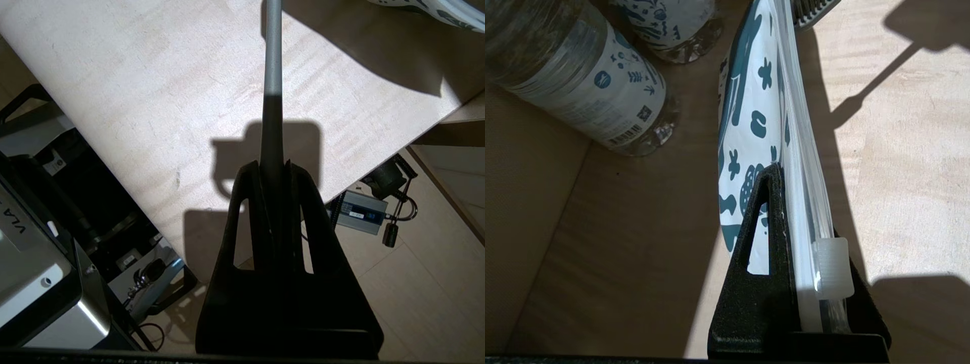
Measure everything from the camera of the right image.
Now determine: the spot at pixel (659, 328) or the spot at pixel (619, 228), which is farther from the camera?
Answer: The spot at pixel (619, 228).
Now determine: the spot at pixel (669, 309) or the spot at pixel (537, 179), which is farther from the camera?
Answer: The spot at pixel (537, 179).
Now determine: the spot at pixel (951, 287) or the spot at pixel (652, 270), which is farther from the camera?
Answer: The spot at pixel (652, 270).
Give me the depth of the spot at pixel (835, 62).
Answer: About 0.218 metres.
Give the 3D distance separating the spot at pixel (835, 62) and the spot at pixel (537, 179).
Answer: About 0.235 metres.
